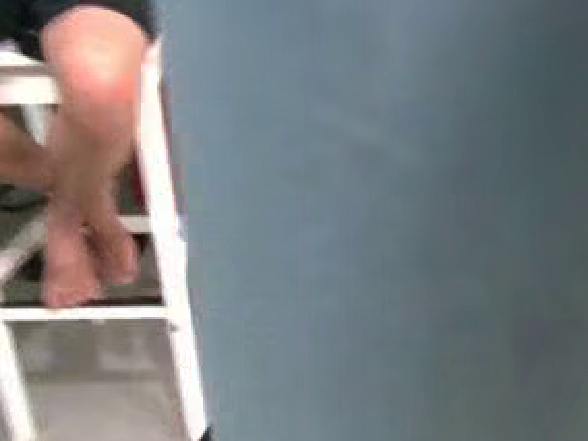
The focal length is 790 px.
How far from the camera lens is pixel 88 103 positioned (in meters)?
1.075

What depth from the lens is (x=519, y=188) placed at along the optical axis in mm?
48

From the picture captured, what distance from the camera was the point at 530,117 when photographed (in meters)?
0.047

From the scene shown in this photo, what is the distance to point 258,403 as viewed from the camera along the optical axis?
0.197ft

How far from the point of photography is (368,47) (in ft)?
0.162

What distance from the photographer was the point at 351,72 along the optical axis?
0.050 meters

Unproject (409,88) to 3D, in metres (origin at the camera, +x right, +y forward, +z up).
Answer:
(0.007, 0.049, 0.008)

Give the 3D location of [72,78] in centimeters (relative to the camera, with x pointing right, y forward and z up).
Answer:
(-28.4, 107.2, 18.2)

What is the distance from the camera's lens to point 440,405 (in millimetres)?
51

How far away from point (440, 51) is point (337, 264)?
15 mm

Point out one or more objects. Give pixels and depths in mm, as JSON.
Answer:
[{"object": "leg", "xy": [544, 289], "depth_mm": 48}]

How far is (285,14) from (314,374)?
24 millimetres

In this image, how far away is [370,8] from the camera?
0.161ft
